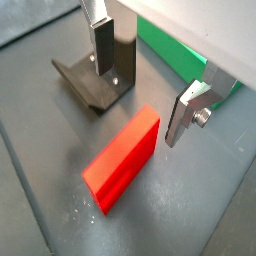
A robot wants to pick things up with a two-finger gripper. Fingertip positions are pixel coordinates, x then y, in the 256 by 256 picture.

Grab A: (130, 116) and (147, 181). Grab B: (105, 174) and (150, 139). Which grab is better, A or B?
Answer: A

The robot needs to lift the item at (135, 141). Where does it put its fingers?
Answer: [[111, 134], [149, 180]]

